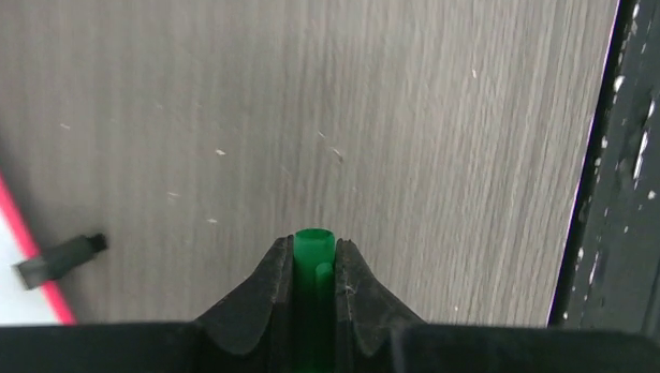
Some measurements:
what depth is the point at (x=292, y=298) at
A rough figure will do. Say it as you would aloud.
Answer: one hundred fifteen millimetres
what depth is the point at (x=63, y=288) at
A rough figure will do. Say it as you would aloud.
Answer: two hundred forty-one millimetres
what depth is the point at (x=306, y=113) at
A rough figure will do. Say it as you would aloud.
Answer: two hundred twenty-one millimetres
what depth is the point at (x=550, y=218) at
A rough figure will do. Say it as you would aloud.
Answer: two hundred twenty-six millimetres
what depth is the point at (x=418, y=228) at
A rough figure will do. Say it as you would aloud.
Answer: two hundred twenty-nine millimetres
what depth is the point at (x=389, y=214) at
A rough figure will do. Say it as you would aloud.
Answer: two hundred twenty-eight millimetres
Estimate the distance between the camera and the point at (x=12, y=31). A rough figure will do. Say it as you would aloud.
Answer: two hundred eighteen millimetres
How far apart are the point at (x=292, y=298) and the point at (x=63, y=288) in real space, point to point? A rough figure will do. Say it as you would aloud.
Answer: one hundred eighty-five millimetres
